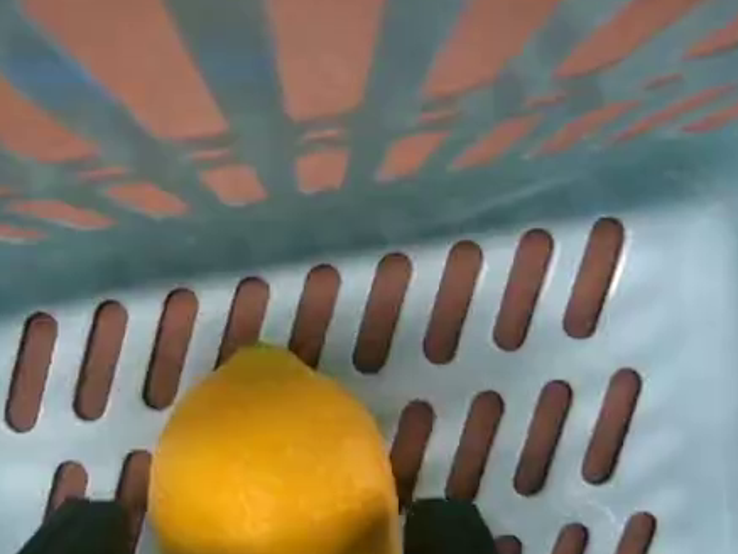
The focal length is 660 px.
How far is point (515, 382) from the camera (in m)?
0.20
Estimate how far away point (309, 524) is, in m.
0.15
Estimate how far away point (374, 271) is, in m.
0.20
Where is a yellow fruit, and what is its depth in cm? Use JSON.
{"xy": [276, 510], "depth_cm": 14.7}
